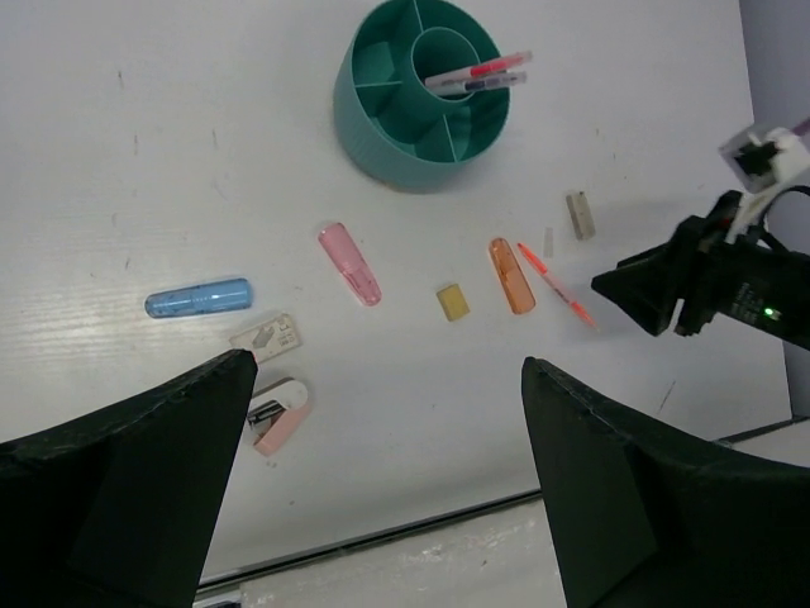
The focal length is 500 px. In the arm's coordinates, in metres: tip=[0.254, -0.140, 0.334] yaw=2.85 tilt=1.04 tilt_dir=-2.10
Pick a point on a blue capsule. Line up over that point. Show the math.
Blue capsule: pixel (223, 297)
Going straight down, the gripper lands at: (266, 362)
Offset right in the image ≈ -0.039 m
Offset up in the image ≈ 0.055 m
Image right, in the arm's axes = (cos(yaw), sin(yaw)) = (cos(2.85), sin(2.85)) = (-0.958, 0.287)
Image up, in the arm's axes = (-sin(yaw), cos(yaw)) = (-0.287, -0.958)
Move = offset right · image right + offset up · image up = -0.039 · (-0.958, 0.287) + 0.055 · (-0.287, -0.958) = (0.022, -0.064) m
New position = tip + move = (0.254, -0.140) + (0.022, -0.064) = (0.276, -0.204) m
Length of the move = √(0.022² + (-0.064)²) = 0.068 m
Lined up before moving (within 0.02 m)? 0.068 ≥ 0.02, so no
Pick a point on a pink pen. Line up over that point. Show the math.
Pink pen: pixel (336, 240)
Going straight down, the gripper lands at: (266, 362)
Offset right in the image ≈ 0.058 m
Offset up in the image ≈ 0.114 m
Image right, in the arm's axes = (cos(yaw), sin(yaw)) = (cos(2.85), sin(2.85)) = (-0.958, 0.287)
Image up, in the arm's axes = (-sin(yaw), cos(yaw)) = (-0.287, -0.958)
Move = offset right · image right + offset up · image up = 0.058 · (-0.958, 0.287) + 0.114 · (-0.287, -0.958) = (-0.088, -0.093) m
New position = tip + move = (0.254, -0.140) + (-0.088, -0.093) = (0.166, -0.233) m
Length of the move = √((-0.088)² + (-0.093)²) = 0.128 m
Lined up before moving (within 0.02 m)? 0.128 ≥ 0.02, so no
